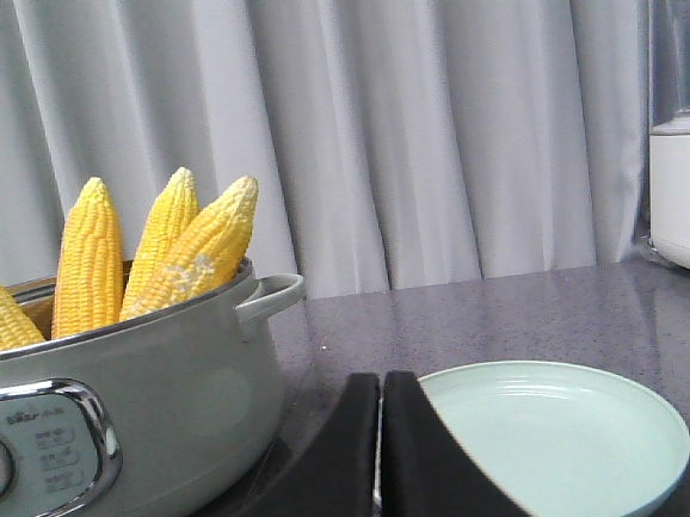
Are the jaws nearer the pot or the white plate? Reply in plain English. The pot sits closer.
